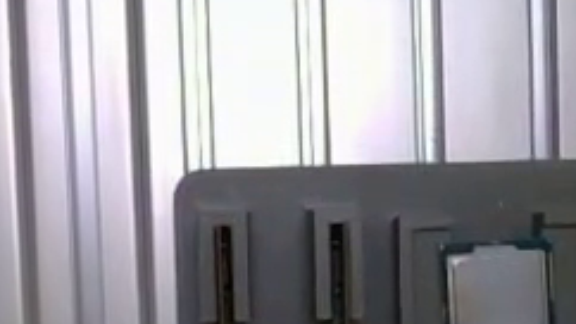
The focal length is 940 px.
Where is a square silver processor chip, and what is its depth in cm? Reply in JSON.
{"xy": [498, 282], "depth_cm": 30.5}
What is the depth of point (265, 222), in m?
0.31
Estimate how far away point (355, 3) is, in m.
0.32
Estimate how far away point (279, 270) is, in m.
0.32
